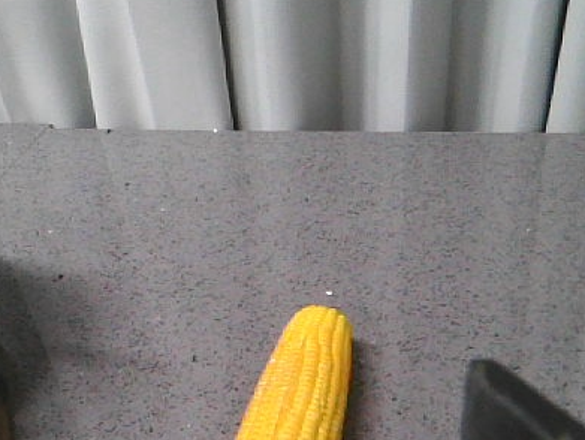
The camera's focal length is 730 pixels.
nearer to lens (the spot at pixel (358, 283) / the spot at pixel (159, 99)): the spot at pixel (358, 283)
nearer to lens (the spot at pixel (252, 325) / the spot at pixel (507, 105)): the spot at pixel (252, 325)
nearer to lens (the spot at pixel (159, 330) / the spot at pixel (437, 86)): the spot at pixel (159, 330)
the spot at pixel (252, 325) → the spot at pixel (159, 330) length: 2.5 in
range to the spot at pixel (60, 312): 20.3 in
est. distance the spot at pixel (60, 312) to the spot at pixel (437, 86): 15.9 in
